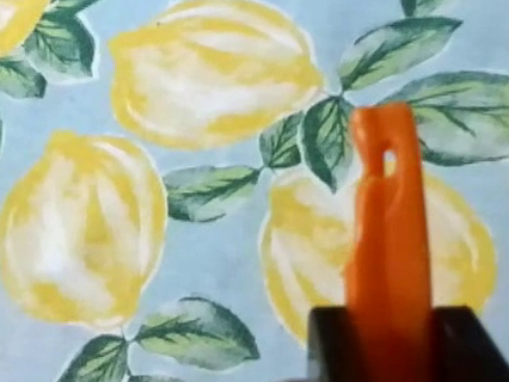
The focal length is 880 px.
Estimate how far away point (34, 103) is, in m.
0.35
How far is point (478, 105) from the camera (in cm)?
28.5
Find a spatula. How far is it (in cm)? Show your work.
Location: (392, 227)
Edge pixels: (347, 311), (431, 305)
Size in the image = √((431 − 347)² + (311 − 305)²) = 84 px
Physical size ≈ 1.6 cm
Depth = focal length × physical size ÷ size in the image = 880 × 1.6 ÷ 84 = 16.8 cm
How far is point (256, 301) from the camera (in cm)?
27.9
